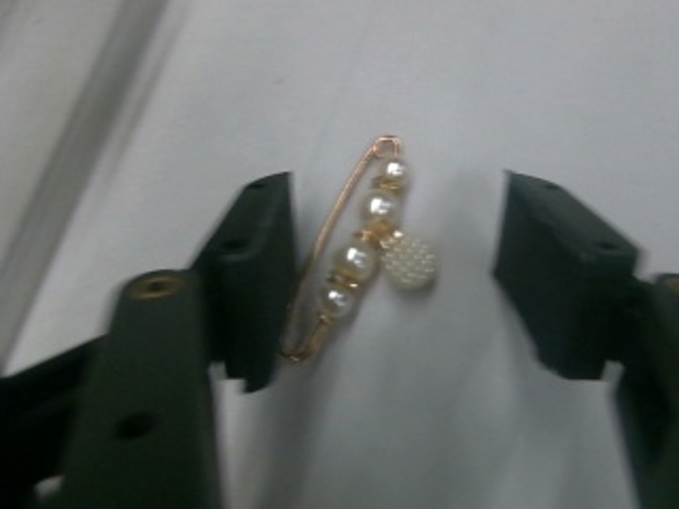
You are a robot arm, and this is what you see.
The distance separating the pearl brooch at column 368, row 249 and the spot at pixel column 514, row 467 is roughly 57 millimetres.
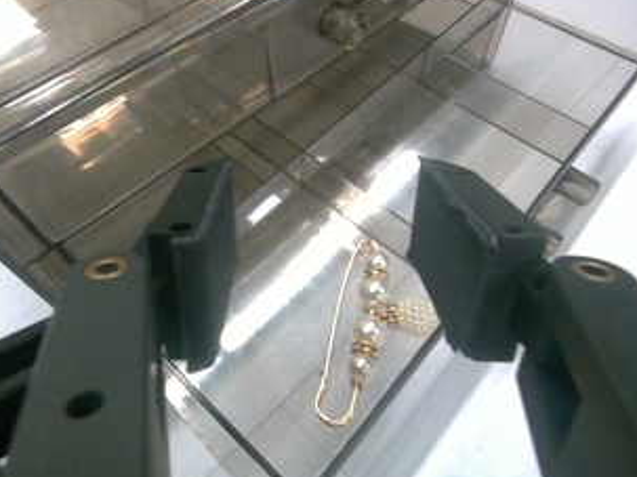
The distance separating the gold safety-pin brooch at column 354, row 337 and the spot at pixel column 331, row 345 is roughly 9 millimetres.
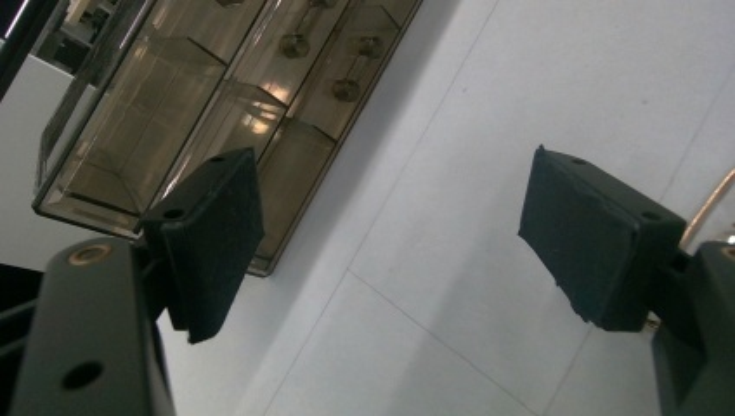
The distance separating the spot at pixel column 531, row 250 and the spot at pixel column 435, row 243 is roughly 36 millimetres.
